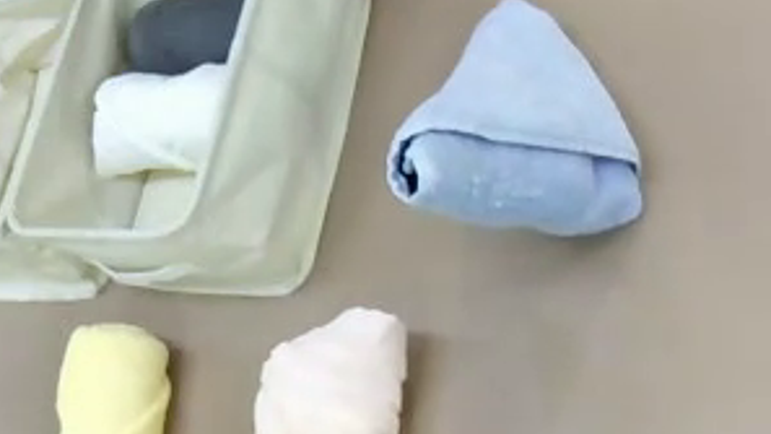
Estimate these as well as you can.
Can you estimate how wide the light blue cone-folded terry towel at (523, 141) actually is? (Unit: m) A rough figure will do. Number only.
0.14
